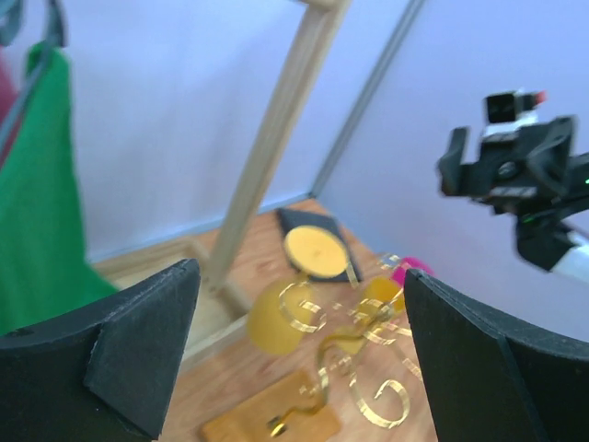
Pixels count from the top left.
To push the green garment at (48,280) out of the shot without it ever being centred, should the camera turn left or right? -> right
To find the green garment at (48,280) in a copy of this photo flipped top-to-bottom, should you look on the left or right? -> left
